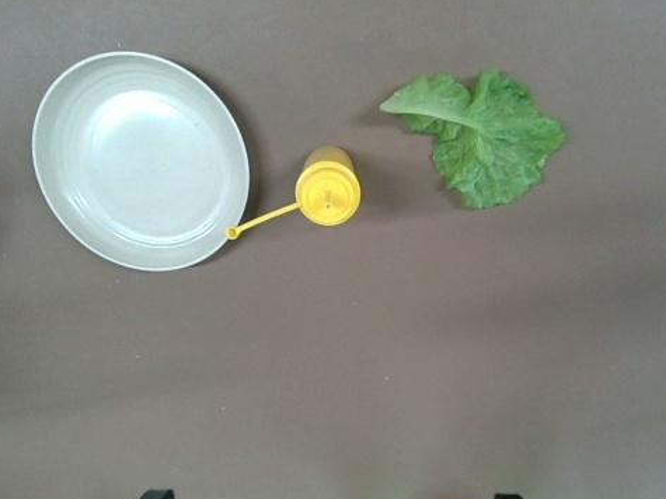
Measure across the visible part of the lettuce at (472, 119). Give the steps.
Real span ≈ 13.8 cm
Opposite edges: (436, 76), (530, 187)
Apparent span = √((530 − 436)² + (187 − 76)²) = 145 px
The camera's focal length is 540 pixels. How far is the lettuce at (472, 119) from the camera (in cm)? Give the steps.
Distance = focal length × real span ÷ apparent span = 540 × 13.8 ÷ 145 = 51.4 cm
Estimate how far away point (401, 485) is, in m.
0.675
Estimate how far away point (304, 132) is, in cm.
51.6
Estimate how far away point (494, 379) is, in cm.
61.9
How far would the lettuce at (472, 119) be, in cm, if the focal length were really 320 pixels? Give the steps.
Distance = focal length × real span ÷ apparent span = 320 × 13.8 ÷ 145 = 30.5 cm
